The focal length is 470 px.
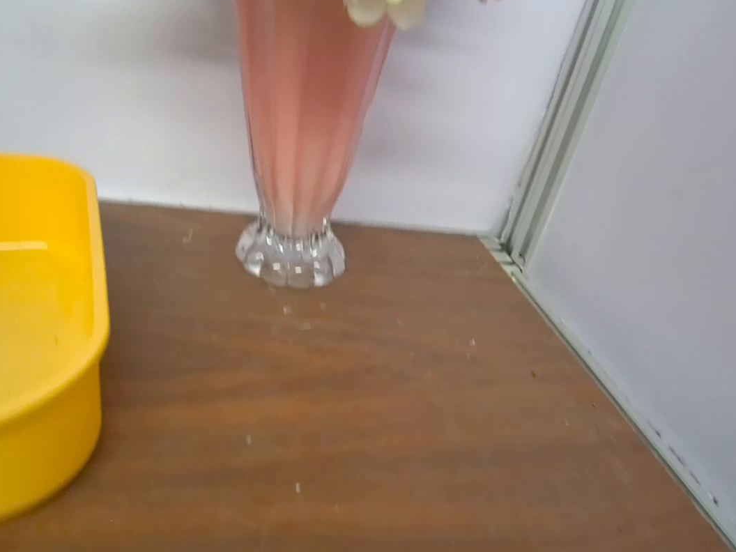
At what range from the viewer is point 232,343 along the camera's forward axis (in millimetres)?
314

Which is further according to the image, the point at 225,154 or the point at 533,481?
the point at 225,154

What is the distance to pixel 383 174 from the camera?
0.522 metres

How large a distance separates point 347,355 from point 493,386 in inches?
4.19

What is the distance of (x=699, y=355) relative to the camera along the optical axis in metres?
0.361

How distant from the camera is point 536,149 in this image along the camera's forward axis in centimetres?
53.6

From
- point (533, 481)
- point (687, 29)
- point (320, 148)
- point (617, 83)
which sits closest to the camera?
point (533, 481)

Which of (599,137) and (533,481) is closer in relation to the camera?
(533,481)

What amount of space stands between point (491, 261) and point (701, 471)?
0.254 metres

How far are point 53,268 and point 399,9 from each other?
0.286 m

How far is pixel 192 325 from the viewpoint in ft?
1.052

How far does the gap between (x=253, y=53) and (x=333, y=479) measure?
0.244 meters

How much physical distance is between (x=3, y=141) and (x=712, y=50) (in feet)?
1.956

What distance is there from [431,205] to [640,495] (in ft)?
1.145

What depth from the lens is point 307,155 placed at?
340mm

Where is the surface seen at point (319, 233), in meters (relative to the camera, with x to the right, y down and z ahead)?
(-0.041, -0.032, 0.399)

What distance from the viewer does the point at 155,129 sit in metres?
0.452

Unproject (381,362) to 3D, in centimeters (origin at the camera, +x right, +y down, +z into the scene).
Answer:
(0.9, 5.9, 33.2)

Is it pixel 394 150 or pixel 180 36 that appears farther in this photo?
pixel 394 150

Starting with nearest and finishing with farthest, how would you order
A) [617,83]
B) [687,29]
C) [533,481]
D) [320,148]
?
[533,481]
[320,148]
[687,29]
[617,83]

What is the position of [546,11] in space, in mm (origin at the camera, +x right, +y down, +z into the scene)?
(168, -234, 485)

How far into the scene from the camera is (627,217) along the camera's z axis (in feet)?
1.436

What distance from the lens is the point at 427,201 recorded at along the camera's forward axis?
554 millimetres
